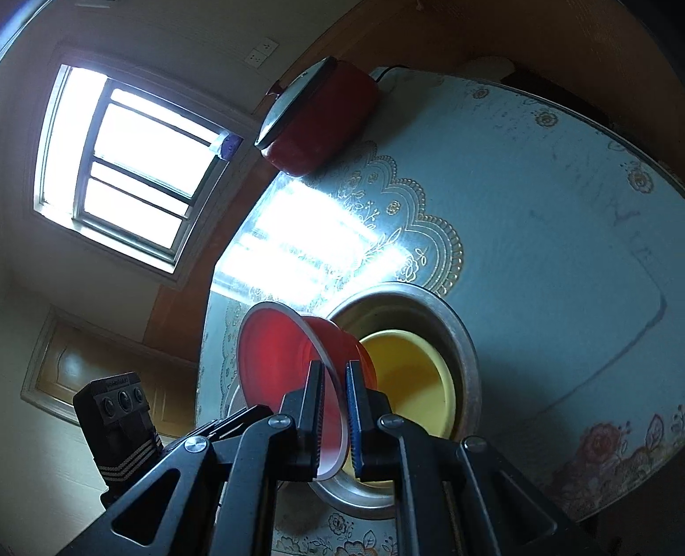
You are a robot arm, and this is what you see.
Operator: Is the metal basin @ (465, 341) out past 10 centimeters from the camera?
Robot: Yes.
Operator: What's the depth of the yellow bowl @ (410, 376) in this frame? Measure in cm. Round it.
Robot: The yellow bowl @ (410, 376) sits about 19 centimeters away.
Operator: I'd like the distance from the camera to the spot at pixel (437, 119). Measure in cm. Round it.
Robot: Close to 33 centimeters.
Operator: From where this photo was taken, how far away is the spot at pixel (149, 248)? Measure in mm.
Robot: The camera is 1691 millimeters from the spot at pixel (149, 248).
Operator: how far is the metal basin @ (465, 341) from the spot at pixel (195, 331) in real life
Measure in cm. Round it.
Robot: roughly 262 centimeters
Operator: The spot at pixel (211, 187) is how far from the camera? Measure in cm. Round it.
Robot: About 147 centimeters from the camera.
